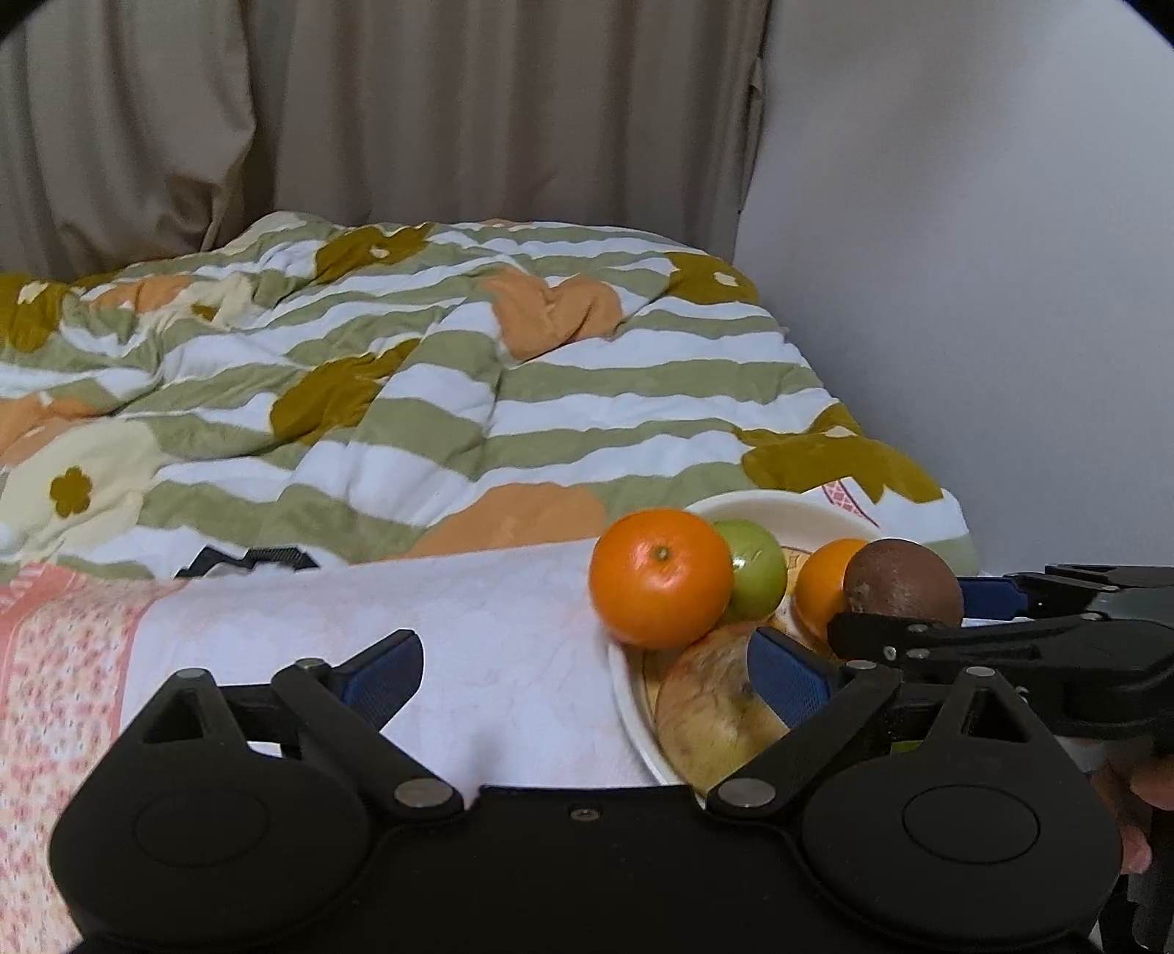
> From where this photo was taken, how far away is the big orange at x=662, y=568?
roughly 20.4 centimeters
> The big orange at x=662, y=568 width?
roughly 5.8 centimeters
